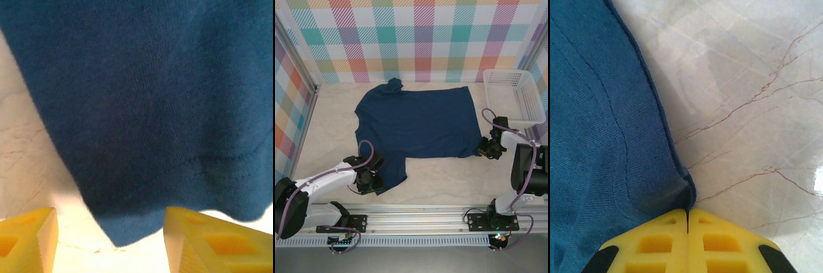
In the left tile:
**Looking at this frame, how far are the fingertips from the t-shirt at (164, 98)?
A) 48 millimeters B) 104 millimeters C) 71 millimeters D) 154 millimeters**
A

